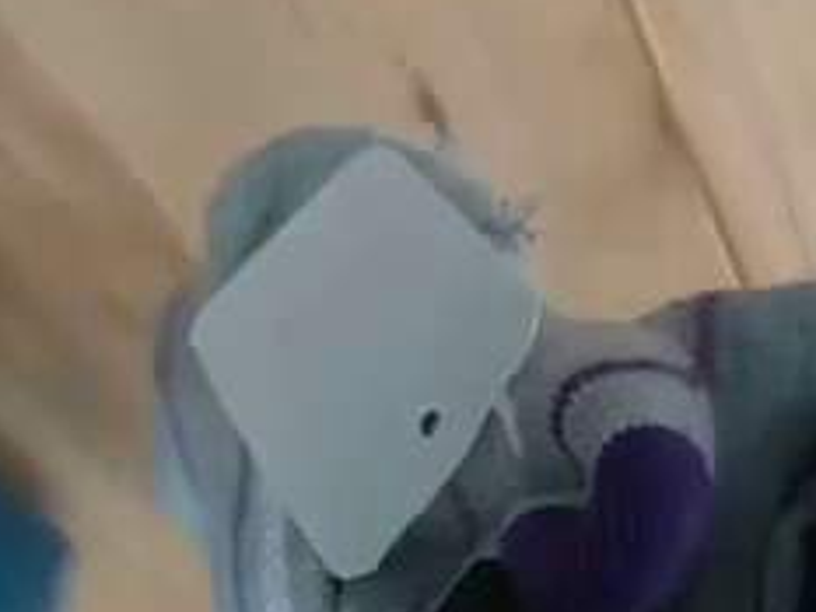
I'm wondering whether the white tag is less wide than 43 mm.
Yes
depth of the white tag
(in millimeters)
105 mm
